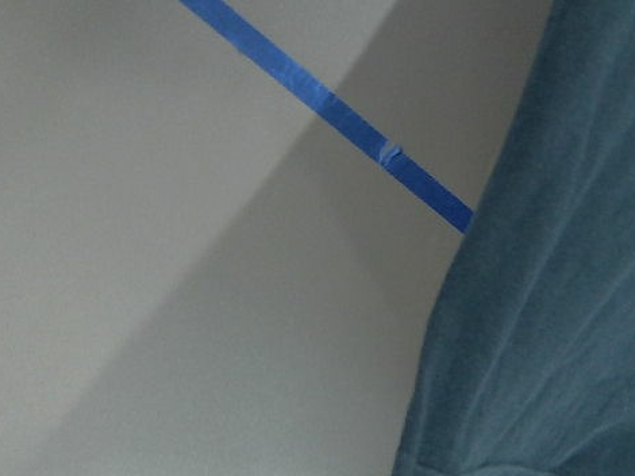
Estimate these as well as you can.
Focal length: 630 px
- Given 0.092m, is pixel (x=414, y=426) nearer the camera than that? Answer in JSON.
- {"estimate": false}
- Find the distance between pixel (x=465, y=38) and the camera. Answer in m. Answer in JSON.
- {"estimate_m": 0.245}
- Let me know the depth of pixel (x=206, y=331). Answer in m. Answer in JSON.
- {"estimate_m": 0.258}
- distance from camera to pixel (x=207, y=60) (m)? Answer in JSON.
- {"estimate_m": 0.236}
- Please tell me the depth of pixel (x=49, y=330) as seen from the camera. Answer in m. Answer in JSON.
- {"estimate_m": 0.249}
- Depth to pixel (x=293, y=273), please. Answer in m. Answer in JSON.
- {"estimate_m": 0.257}
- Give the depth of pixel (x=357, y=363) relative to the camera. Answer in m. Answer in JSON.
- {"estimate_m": 0.269}
